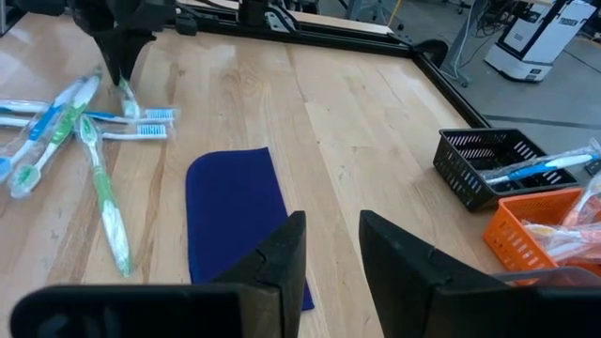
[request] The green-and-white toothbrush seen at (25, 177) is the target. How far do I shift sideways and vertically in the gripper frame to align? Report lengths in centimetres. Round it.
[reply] 27 cm to the left and 5 cm down.
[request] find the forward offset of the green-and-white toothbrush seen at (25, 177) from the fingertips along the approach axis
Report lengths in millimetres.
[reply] 162 mm.
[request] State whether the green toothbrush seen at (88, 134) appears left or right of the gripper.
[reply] Left.
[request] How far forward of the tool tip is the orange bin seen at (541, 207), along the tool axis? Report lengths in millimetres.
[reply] 219 mm.
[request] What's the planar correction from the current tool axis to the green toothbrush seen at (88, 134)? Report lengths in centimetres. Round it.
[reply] 24 cm to the left and 2 cm down.
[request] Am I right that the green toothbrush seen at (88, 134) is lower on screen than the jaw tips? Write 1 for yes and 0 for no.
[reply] 0.
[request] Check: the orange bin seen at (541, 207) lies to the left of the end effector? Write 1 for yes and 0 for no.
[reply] 0
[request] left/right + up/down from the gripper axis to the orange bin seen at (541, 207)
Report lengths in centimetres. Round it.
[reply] 27 cm to the right and 11 cm down.
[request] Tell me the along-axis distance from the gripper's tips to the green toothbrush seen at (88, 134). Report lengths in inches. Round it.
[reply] 9 in.
